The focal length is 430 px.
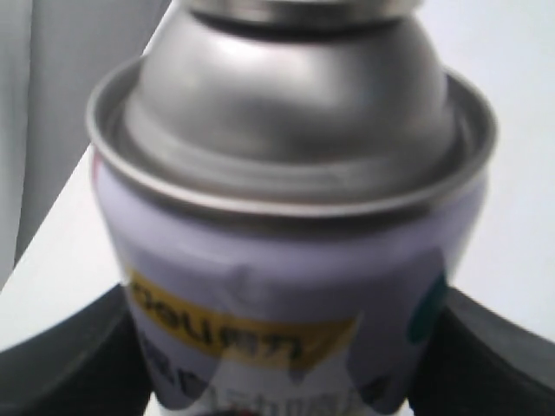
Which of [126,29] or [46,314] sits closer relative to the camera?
[46,314]

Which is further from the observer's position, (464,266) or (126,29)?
(126,29)

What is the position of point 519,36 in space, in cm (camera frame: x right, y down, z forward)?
(13.0, -8.1, 23.0)

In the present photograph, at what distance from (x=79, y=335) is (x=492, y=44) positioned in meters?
0.247

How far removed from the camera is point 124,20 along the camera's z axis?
27.18 inches

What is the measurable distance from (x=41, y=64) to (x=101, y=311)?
65.4 cm

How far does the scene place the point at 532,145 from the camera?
20.7cm

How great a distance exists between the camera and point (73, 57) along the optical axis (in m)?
0.653

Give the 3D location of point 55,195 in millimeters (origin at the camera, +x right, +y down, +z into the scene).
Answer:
(-359, 11, 701)

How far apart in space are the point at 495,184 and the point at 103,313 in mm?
191

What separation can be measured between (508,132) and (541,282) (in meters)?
0.075

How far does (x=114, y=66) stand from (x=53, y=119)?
12.7 centimetres

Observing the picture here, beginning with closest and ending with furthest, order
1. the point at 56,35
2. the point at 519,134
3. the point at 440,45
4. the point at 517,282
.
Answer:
the point at 517,282, the point at 519,134, the point at 440,45, the point at 56,35

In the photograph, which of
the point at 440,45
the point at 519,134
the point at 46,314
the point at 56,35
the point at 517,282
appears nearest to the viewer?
the point at 517,282

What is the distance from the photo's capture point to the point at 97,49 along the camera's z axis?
0.674m

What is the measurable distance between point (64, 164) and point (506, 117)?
65.9 centimetres

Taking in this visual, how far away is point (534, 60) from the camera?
0.221 metres

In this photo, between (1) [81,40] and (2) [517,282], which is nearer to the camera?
(2) [517,282]

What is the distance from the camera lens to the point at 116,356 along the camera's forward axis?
79mm

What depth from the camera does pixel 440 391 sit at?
0.086 m

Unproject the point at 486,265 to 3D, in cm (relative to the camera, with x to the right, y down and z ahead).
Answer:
(9.7, 3.5, 19.8)

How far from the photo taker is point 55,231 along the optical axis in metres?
0.433

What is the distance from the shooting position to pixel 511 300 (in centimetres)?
18.8
